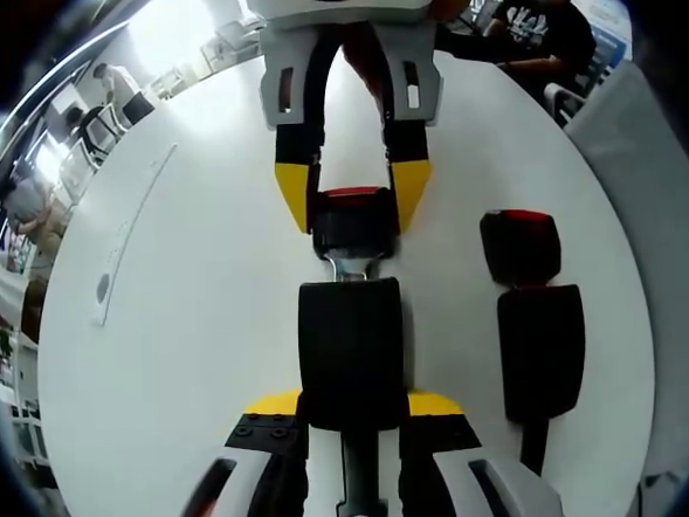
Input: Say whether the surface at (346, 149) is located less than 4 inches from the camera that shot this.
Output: No
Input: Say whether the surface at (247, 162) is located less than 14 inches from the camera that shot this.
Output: Yes
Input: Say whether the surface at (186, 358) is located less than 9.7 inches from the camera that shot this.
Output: Yes
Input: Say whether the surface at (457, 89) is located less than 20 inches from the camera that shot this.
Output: Yes
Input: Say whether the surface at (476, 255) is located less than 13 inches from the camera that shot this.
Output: Yes
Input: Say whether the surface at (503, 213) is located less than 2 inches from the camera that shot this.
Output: No
